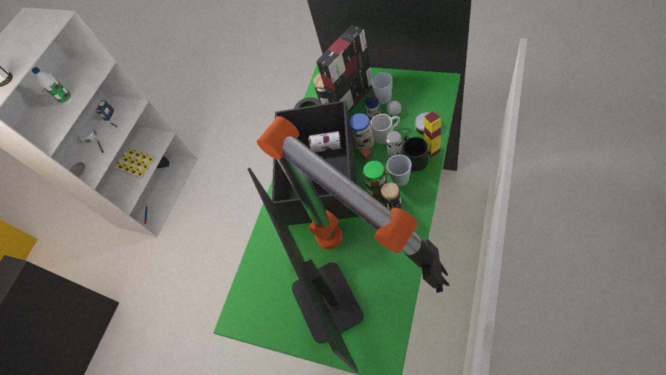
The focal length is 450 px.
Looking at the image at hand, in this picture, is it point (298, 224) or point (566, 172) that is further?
point (566, 172)

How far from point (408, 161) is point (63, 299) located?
1837 mm

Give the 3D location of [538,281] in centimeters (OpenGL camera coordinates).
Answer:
(100.4, -45.9, -217.8)

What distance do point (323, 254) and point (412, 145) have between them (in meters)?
0.496

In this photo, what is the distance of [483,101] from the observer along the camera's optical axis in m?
2.762

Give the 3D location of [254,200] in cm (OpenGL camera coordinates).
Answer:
(-48.0, -8.0, -273.2)

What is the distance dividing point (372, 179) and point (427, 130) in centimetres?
25.5

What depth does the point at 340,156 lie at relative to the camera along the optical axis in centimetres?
167.6

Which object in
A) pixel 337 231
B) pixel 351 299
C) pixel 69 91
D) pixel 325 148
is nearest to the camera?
pixel 351 299

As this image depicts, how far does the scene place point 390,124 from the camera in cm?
160.5

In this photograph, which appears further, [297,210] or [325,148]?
[325,148]

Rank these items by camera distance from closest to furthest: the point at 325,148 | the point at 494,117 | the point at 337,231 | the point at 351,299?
the point at 351,299 < the point at 337,231 < the point at 325,148 < the point at 494,117

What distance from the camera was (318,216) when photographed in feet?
4.351

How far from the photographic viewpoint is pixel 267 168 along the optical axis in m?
2.832

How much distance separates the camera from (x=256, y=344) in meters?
1.392

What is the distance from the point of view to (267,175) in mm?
2802

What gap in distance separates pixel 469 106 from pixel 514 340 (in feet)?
4.572

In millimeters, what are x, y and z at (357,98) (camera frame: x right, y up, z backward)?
(99, 354, -1775)

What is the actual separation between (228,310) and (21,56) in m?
1.414

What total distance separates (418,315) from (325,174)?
4.788 ft

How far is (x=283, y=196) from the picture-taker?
1.563 m

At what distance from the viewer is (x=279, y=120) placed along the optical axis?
1015 millimetres

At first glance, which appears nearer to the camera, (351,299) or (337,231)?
(351,299)
